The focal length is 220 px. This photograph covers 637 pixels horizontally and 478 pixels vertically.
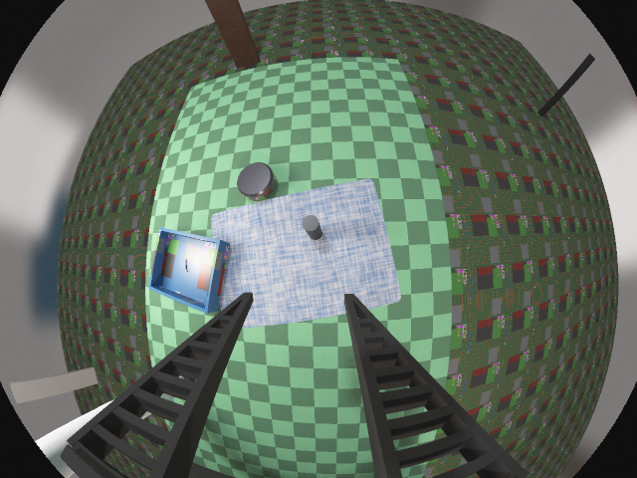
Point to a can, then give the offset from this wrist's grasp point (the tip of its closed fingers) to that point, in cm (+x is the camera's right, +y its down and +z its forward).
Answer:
(256, 181), offset (-12.2, -15.5, 32.6)

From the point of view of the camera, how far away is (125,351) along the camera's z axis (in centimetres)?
132.7

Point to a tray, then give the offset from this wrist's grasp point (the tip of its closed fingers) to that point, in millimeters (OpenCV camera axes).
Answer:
(197, 269), offset (-272, 39, 336)

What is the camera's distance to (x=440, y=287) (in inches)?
15.74

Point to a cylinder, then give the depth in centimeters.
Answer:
(312, 227), 36.1 centimeters

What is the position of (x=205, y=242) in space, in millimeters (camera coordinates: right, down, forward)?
(-265, 8, 462)

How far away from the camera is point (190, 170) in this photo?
1.676 ft

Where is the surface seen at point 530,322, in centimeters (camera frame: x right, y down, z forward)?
(172.6, 67.8, 107.1)

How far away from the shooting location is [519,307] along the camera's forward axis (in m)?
1.114

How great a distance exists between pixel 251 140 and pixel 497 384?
7.136 ft

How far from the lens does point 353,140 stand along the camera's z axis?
18.83 inches

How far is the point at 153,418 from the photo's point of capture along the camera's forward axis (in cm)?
117.4

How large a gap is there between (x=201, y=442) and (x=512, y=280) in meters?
1.997

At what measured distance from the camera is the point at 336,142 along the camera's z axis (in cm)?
48.1

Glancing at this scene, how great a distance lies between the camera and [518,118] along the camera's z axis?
1402mm

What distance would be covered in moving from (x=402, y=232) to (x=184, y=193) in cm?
55.0

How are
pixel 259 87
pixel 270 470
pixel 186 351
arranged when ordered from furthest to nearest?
pixel 259 87
pixel 270 470
pixel 186 351

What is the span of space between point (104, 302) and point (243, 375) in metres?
2.409

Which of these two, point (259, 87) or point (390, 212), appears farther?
point (259, 87)

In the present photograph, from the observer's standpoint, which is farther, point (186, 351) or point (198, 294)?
point (198, 294)
